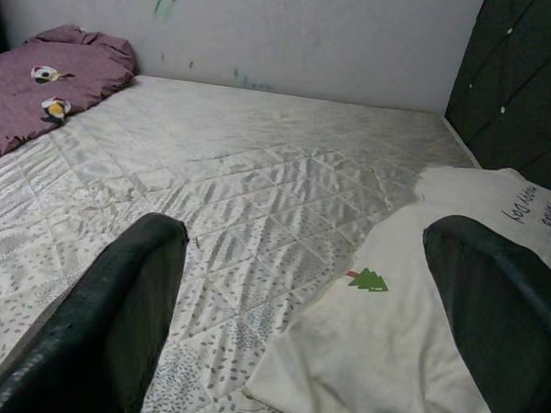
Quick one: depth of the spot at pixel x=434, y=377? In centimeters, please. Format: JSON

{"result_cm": 38.5}

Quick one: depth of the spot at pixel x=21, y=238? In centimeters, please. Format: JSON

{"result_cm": 66.5}

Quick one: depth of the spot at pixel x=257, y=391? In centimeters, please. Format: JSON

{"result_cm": 46.7}

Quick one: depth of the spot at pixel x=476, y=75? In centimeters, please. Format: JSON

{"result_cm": 119.0}

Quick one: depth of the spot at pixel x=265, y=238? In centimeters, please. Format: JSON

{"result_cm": 72.1}

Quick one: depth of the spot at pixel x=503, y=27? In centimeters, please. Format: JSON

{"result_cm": 106.1}

